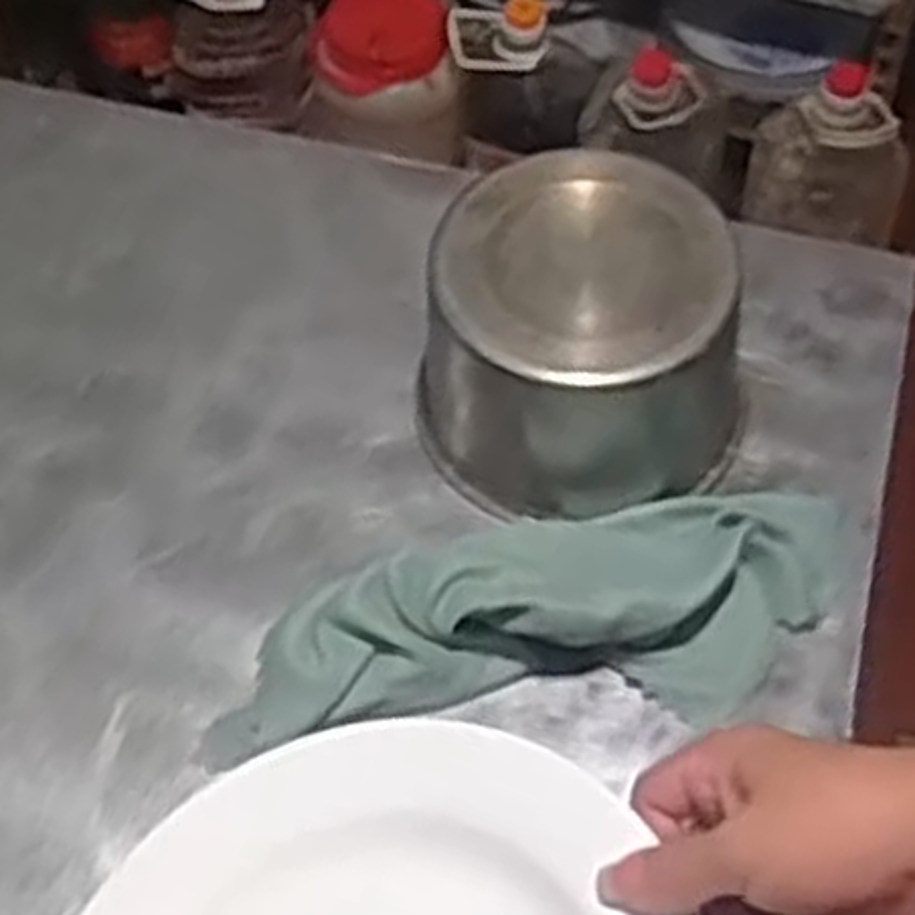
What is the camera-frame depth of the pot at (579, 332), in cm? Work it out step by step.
Edges: (579, 148), (579, 519)
True span across the view ~ 19.0 cm
Apparent span = 519 - 148 = 371 px
Focal length ~ 1590 px
Depth = focal length * true span / apparent span = 1590 * 19.0 / 371 = 81.4 cm
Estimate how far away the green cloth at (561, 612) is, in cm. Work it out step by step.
Edges: (262, 644), (833, 596)
True span across the view ~ 27.1 cm
Apparent span = sqrt((833 - 262)**2 + (644 - 596)**2) = 573 px
Depth = focal length * true span / apparent span = 1590 * 27.1 / 573 = 75.2 cm
